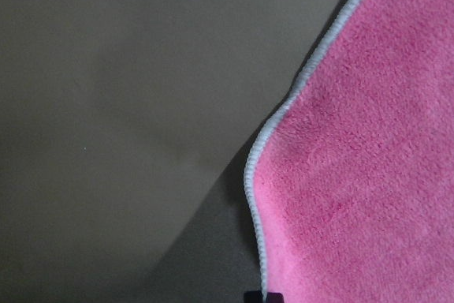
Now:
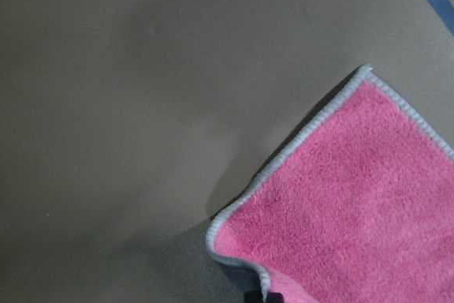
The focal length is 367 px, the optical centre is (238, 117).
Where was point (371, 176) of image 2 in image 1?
[425, 52]
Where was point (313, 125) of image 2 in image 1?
[351, 4]
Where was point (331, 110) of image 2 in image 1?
out of view
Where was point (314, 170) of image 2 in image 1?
[361, 56]
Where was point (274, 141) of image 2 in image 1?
[311, 32]
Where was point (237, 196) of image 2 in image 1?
[281, 102]
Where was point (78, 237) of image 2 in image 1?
[118, 173]
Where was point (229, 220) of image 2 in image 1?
[277, 129]
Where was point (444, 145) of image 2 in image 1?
out of view
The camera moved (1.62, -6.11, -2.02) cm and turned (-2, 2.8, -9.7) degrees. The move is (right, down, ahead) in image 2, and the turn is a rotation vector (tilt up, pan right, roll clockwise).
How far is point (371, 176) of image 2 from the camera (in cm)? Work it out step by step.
Match in image 1: (425, 52)
Lens distortion: small
Without the rotation = (425, 52) rotated by (2, -2.8, 9.7) degrees = (413, 71)
Parallax in y = 71 - 176 = -105 px
Pixels from centre = 71 - 117 = -46 px
Depth = (focal length · move down - pixels from centre · move ahead) / parallax = (367 · (-6.11) - (-46) · (-2.02)) / (-105) = (-2242.37 - 92.92) / (-105) = -2335.29 / (-105) = 22.2 cm
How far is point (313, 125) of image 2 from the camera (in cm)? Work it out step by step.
Match in image 1: (351, 4)
Lens distortion: small
Without the rotation = (351, 4) rotated by (2, -2.8, 9.7) degrees = (351, 11)
Parallax in y = 11 - 125 = -114 px
Pixels from centre = 11 - 117 = -106 px
Depth = (focal length · move down - pixels from centre · move ahead) / parallax = (367 · (-6.11) - (-106) · (-2.02)) / (-114) = (-2242.37 - 214.12) / (-114) = -2456.49 / (-114) = 21.5 cm
